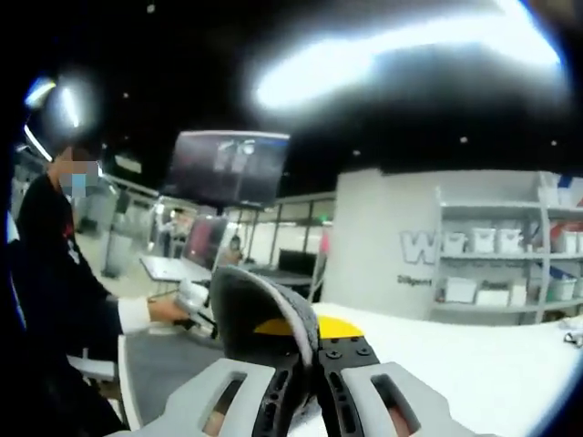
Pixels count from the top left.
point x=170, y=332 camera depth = 0.36m
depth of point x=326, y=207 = 4.25m
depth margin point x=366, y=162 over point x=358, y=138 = 0.52m
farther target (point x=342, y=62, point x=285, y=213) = point x=285, y=213
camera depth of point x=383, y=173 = 2.95m
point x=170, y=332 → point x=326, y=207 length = 4.04m
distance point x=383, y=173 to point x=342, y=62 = 2.04m
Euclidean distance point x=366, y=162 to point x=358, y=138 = 0.62m
